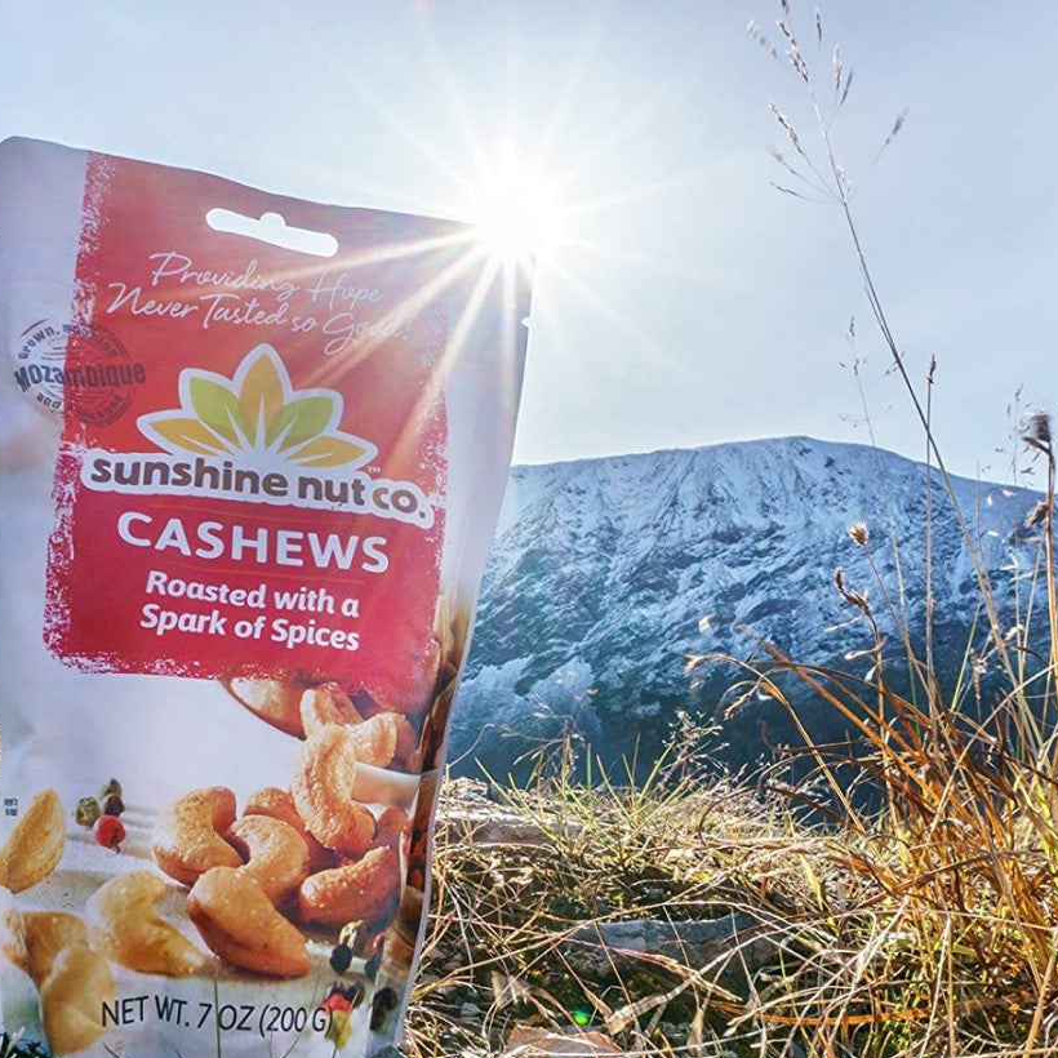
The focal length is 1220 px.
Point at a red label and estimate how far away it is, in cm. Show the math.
Position in the image: (250, 439)
Endpoints: (229, 183), (266, 668)
Size in the image = sqrt((266 - 229)^2 + (668 - 183)^2) = 486 px
True size: about 12.4 cm
Depth = focal length * true size / size in the image = 1220 * 12.4 / 486 = 31.1 cm
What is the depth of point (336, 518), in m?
0.31
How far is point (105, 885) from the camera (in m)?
0.29
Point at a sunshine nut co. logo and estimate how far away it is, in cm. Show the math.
Position in the image: (252, 462)
Endpoints: (92, 452), (422, 489)
Size in the image = sqrt((422 - 92)^2 + (489 - 452)^2) = 332 px
True size: about 8.5 cm
Depth = focal length * true size / size in the image = 1220 * 8.5 / 332 = 31.2 cm
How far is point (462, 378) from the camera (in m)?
0.33
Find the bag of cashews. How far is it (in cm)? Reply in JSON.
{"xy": [227, 604], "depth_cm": 30.4}
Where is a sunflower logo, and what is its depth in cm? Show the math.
Position in the image: (257, 418)
Endpoints: (139, 417), (373, 444)
Size in the image = sqrt((373 - 139)^2 + (444 - 417)^2) = 236 px
True size: about 6.0 cm
Depth = focal length * true size / size in the image = 1220 * 6.0 / 236 = 31.0 cm
